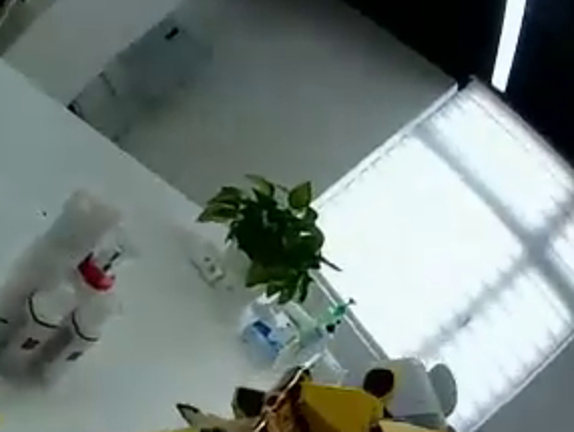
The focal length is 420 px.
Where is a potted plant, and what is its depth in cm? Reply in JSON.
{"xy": [271, 220], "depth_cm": 110.5}
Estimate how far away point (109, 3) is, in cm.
221.5
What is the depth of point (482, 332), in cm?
228.2
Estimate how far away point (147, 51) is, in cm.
323.7
